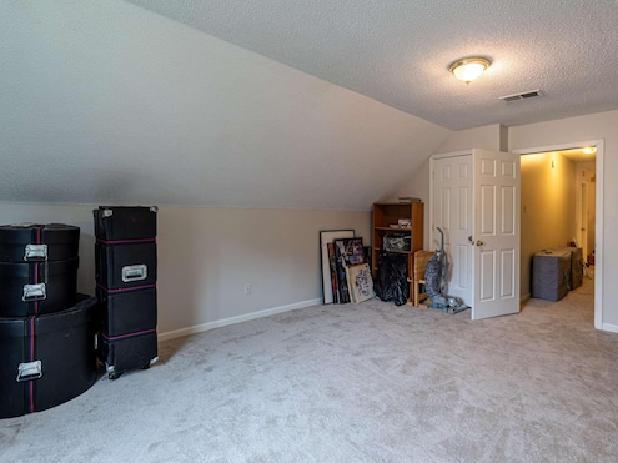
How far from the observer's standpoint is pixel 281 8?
196cm

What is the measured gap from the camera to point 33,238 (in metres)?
2.40

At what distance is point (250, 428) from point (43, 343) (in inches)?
55.5

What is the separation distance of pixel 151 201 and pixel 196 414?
2.04 m

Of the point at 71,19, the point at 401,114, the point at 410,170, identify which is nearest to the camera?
the point at 71,19

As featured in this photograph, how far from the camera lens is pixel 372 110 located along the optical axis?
3.55 m

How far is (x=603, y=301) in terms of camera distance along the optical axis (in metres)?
3.62

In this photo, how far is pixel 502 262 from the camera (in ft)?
13.7

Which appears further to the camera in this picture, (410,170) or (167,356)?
(410,170)

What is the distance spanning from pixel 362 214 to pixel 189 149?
299cm

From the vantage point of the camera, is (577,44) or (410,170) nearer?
(577,44)

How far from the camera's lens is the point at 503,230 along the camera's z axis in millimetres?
4204

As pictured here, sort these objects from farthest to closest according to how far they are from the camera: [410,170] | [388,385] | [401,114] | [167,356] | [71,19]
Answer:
[410,170] → [401,114] → [167,356] → [388,385] → [71,19]

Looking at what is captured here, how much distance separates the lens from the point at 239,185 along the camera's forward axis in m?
3.73

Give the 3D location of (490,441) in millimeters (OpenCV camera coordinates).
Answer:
(978, 1126, 1882)

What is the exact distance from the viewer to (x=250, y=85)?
2746mm

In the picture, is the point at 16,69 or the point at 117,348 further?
the point at 117,348

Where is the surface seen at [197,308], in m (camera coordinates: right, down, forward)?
(-1.13, 0.79, 3.76)

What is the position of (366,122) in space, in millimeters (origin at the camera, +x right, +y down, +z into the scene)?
(616, -1153, 3665)

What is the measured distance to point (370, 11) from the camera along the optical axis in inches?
77.0

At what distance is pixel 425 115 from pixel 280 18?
7.80ft

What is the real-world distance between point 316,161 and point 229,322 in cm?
201

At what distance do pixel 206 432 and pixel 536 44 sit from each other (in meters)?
3.19
